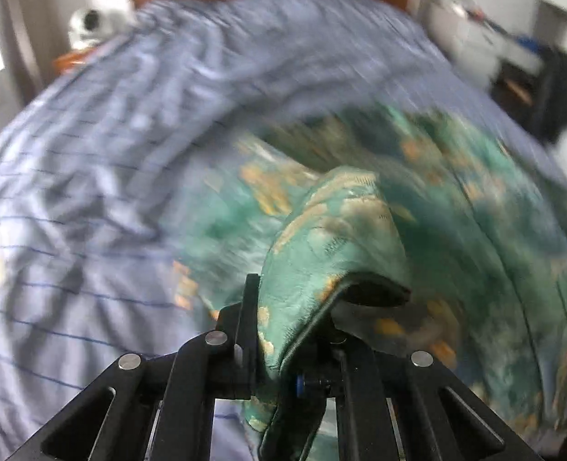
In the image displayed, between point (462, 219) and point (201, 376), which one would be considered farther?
point (462, 219)

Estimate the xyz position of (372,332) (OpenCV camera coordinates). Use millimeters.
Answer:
(79, 91, 233)

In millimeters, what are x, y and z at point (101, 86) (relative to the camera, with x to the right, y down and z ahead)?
(-486, -377, 571)

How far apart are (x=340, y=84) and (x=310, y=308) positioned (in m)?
0.674

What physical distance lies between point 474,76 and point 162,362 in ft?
7.202

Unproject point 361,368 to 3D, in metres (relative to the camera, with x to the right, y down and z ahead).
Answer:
(0.021, 0.037, 0.068)

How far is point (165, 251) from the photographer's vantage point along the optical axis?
295mm

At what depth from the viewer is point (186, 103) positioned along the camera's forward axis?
51.1cm

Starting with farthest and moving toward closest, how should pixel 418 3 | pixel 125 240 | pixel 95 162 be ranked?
pixel 418 3 → pixel 95 162 → pixel 125 240

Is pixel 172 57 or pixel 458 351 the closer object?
pixel 458 351

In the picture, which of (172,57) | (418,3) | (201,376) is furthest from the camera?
(418,3)

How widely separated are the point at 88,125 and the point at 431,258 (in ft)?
2.092

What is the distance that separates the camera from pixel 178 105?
506 millimetres

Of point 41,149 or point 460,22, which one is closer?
point 41,149

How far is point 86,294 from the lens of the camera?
0.839 feet

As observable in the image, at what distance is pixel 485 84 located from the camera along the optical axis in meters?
1.456

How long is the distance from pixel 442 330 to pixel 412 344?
39mm

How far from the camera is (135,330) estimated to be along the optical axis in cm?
24.6

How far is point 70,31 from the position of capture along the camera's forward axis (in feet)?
4.213

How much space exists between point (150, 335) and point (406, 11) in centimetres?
214.3

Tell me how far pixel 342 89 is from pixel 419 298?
1.724 feet

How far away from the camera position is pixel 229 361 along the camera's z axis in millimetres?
74

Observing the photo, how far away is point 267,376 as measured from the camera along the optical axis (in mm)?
75
